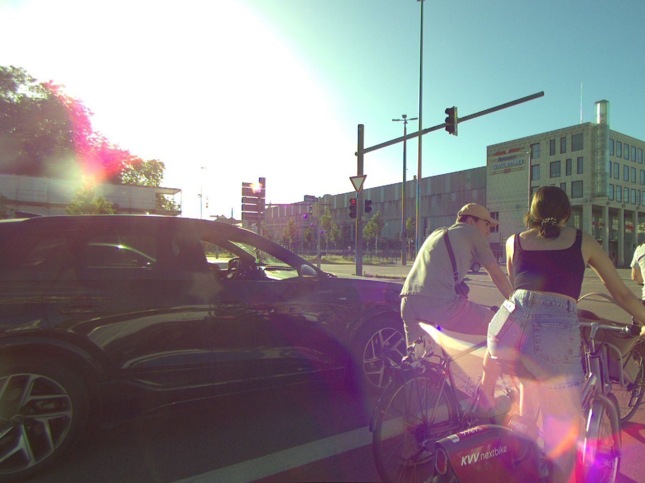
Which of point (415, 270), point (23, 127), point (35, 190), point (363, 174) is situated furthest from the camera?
point (23, 127)

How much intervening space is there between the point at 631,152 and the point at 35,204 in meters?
86.6

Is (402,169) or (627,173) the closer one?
(402,169)

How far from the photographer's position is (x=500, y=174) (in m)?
70.2

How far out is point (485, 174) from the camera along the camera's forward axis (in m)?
72.6

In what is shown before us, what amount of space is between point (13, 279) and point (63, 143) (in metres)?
54.6

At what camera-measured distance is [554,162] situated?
205 feet

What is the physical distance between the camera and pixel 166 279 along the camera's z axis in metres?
3.09

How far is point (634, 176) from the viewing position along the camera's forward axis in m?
66.6

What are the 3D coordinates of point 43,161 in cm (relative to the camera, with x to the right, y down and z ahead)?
(-3189, -886, 4715)

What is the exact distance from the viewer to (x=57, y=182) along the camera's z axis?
1668 inches

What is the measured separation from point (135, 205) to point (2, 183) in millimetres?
11627

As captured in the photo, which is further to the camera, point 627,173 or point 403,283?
point 627,173

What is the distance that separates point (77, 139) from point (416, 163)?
4586 centimetres

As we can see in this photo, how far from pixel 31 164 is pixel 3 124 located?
490cm

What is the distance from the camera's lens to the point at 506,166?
6905 centimetres

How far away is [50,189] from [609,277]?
50.0 m

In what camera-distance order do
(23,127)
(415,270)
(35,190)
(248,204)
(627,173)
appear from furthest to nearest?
(627,173), (23,127), (35,190), (248,204), (415,270)

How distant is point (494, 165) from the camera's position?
233 feet

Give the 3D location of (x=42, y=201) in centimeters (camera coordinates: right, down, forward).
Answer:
(-2836, -387, 4173)

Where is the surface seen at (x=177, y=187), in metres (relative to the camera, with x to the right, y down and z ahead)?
(-17.87, -6.37, 49.93)

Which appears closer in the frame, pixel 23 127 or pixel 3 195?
pixel 3 195

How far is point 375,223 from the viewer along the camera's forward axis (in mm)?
43856
